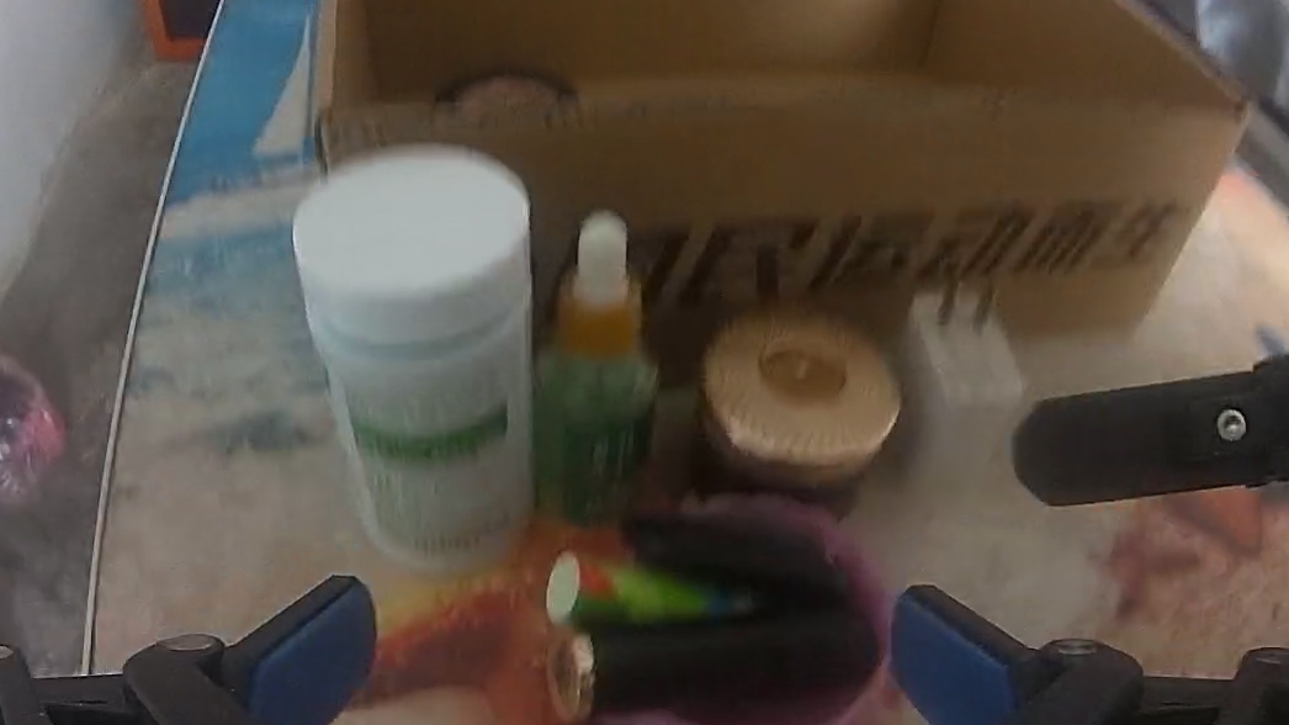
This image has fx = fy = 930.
A guess about which side of the dropper bottle at pixel [592, 380] the gold-lidded jar at pixel [804, 402] is on turned out incorrect. Which side was guessed, right or left?
Answer:
left
If the gold-lidded jar at pixel [804, 402] is struck on the side facing toward the dropper bottle at pixel [592, 380], which way does it get knocked from the camera's view, right or left?
Answer:
right
